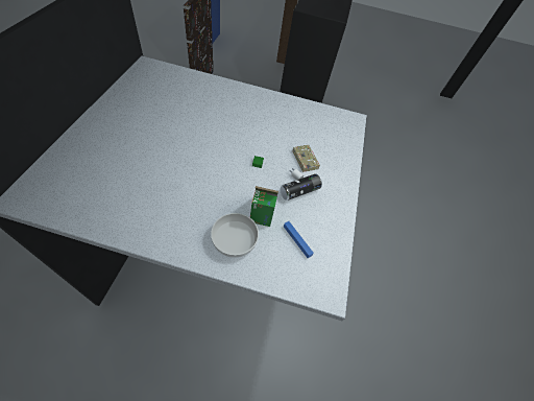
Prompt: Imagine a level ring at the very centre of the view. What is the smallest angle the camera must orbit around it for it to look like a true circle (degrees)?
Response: 35

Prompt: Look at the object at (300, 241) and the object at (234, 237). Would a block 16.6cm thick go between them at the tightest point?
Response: nope

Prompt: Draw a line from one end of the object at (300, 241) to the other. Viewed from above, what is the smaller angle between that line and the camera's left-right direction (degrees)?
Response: 56

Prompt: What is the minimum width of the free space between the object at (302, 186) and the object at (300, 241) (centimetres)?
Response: 7.6

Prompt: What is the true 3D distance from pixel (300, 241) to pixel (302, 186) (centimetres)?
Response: 18.4

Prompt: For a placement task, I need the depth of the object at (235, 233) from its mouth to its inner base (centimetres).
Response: 3.1

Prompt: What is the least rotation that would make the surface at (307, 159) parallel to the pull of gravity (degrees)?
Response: 89

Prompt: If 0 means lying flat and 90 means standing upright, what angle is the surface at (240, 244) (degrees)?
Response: 0

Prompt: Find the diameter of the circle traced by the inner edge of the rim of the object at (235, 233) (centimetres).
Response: 12.8

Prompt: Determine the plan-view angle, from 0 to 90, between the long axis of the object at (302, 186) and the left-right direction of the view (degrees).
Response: 27

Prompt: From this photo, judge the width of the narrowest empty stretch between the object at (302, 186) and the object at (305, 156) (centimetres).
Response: 4.1

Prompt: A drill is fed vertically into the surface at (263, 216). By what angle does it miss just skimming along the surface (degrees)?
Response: 0

